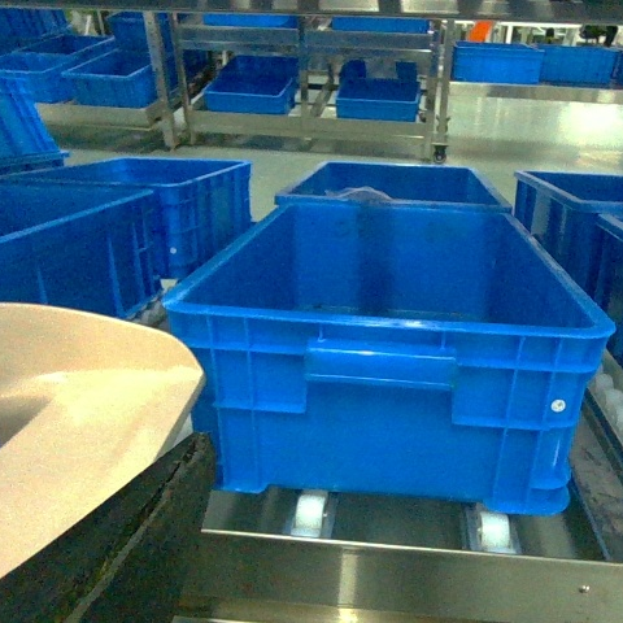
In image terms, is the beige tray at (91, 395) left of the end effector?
yep
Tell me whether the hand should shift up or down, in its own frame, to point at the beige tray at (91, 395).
To aim directly at the beige tray at (91, 395), the end effector must shift, in its own frame, down.
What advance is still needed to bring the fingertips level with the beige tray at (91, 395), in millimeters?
That'd be 165 mm.
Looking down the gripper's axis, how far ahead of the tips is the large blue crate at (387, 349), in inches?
About 8.6 in along the axis.
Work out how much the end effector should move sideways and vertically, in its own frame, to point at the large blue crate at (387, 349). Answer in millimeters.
The gripper should go 3 mm to the left and 122 mm down.
